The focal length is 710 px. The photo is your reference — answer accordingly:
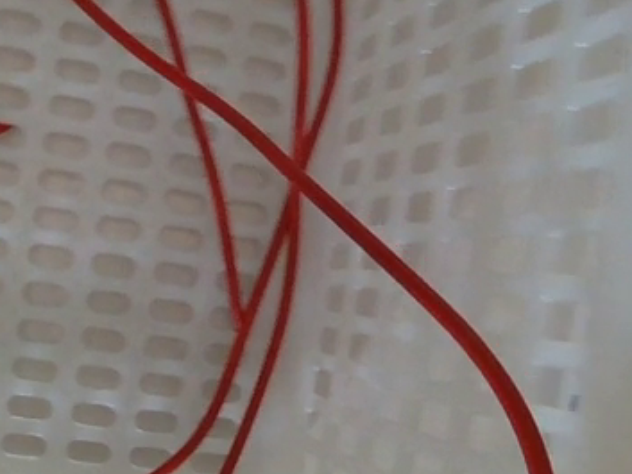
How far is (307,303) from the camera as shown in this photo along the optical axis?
180mm

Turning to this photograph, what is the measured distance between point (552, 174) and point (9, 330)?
0.417ft

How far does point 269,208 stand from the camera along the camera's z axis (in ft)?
0.604

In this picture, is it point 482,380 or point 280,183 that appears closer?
point 482,380

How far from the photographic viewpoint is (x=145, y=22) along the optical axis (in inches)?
7.04

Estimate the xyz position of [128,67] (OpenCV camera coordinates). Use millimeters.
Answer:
(-48, -43, 177)

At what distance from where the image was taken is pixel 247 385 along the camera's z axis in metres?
0.181

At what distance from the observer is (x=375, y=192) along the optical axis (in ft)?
0.542

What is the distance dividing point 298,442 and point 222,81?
9.4 cm

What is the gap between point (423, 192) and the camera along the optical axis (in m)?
0.149

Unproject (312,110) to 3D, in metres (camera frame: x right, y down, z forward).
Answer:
(-0.001, -0.033, 0.187)

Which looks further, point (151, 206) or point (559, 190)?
point (151, 206)

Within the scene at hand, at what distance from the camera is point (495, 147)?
5.26 inches

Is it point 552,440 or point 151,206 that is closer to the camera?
point 552,440

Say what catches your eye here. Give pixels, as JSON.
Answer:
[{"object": "red cables", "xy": [299, 183]}]

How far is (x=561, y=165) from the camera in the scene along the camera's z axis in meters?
0.118

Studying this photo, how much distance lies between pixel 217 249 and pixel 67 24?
0.067 metres

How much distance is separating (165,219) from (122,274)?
1.8 centimetres
